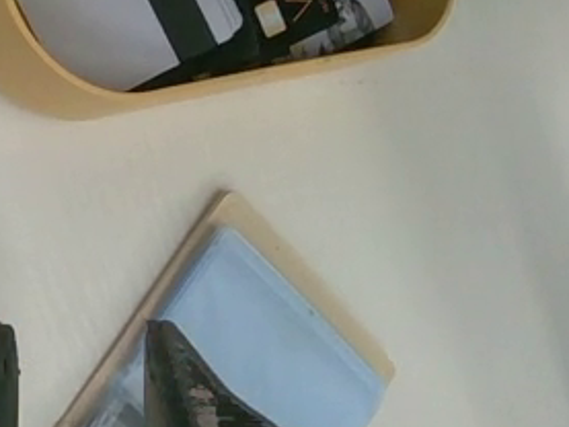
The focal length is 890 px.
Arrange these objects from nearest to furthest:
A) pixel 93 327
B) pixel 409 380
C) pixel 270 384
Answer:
pixel 93 327
pixel 270 384
pixel 409 380

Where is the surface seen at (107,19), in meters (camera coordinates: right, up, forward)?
(-0.053, 0.058, 0.262)

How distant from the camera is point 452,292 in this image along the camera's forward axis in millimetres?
398

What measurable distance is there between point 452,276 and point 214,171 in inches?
5.15

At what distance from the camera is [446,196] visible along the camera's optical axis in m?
0.40

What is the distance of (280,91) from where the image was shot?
1.125 ft

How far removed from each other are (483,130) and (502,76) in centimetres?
2.9

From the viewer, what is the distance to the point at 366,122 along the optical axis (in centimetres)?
37.2

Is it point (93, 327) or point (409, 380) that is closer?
point (93, 327)

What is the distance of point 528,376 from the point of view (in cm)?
42.7

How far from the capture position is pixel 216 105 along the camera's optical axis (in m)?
0.32

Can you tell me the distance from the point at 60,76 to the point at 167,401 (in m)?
0.15

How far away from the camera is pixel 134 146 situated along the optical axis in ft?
0.97

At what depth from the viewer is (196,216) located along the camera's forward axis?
31.2cm

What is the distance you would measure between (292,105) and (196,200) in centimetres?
6.0

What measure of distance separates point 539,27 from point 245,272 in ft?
0.73

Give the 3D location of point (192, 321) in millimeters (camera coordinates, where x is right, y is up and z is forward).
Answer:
(-32, -36, 297)

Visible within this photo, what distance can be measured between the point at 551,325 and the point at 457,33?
0.14 metres

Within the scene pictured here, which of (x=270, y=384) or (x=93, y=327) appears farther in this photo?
(x=270, y=384)

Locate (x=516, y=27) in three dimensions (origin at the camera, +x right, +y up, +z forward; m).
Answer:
(0.104, 0.086, 0.446)

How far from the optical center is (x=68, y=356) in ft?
0.89

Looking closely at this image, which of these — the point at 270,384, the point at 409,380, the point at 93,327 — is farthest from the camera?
the point at 409,380
